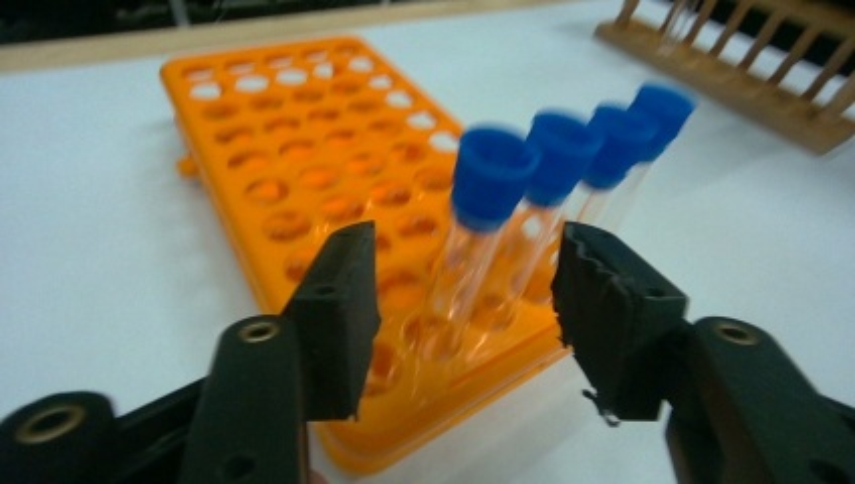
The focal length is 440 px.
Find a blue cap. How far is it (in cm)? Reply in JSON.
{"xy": [497, 160], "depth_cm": 9.2}
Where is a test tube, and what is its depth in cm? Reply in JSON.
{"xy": [567, 144], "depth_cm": 9.6}
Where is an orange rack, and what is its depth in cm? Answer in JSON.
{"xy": [321, 142], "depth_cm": 20.8}
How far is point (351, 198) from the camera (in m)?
0.184
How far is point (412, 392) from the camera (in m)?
0.129
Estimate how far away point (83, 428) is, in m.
0.053
